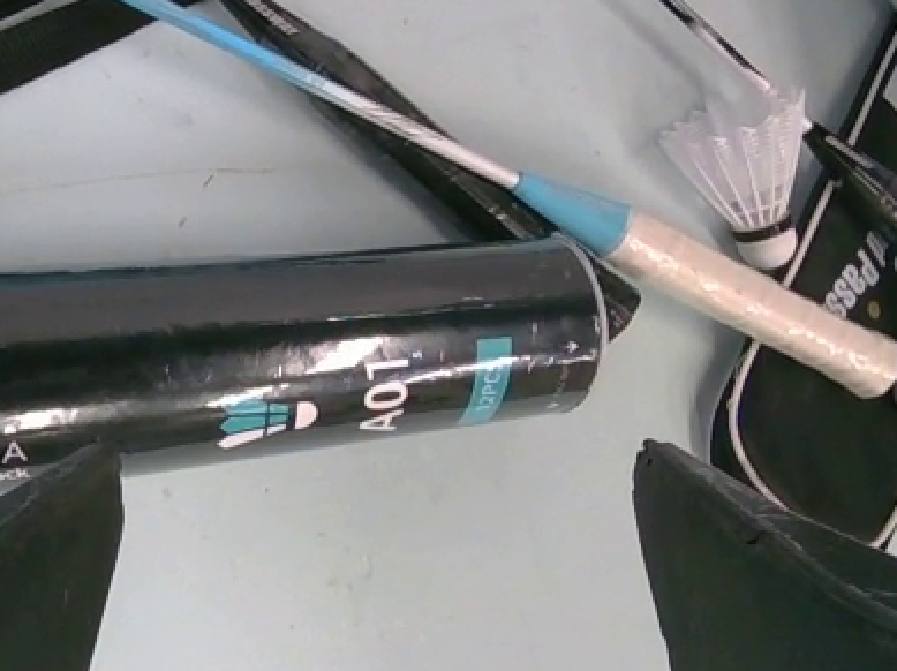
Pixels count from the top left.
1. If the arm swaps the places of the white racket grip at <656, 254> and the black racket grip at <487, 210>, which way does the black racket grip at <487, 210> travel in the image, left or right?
right
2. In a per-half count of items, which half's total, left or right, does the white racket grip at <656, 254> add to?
right
